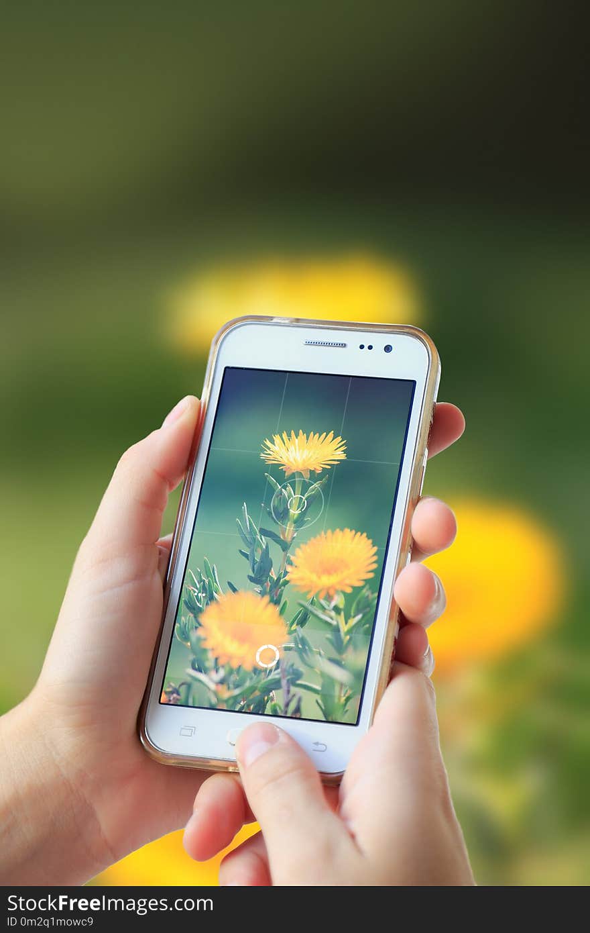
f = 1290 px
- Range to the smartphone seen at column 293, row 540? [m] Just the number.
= 0.382
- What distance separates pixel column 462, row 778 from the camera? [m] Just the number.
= 0.556
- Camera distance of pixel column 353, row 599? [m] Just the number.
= 0.371
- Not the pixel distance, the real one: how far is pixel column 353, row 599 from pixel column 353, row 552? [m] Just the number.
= 0.014
